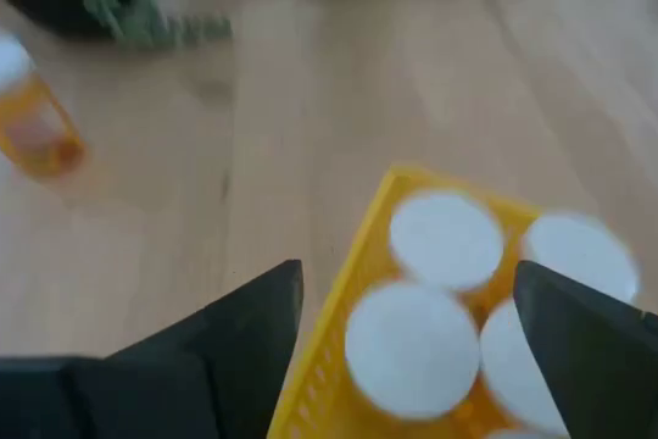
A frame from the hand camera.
1. If I tell someone standing where the camera is to look right of the white cap @ 411,335 to find the bottle @ 28,128, is that correct advice?
no
2. By the rule that equal-sized things look smaller with distance, which of two equal-sized objects at these positions would seem smallest, the white cap @ 411,335 or the bottle @ 28,128?
the bottle
3. In a swap of the white cap @ 411,335 and the bottle @ 28,128, is the bottle @ 28,128's trip across the image toward the left or right?
right
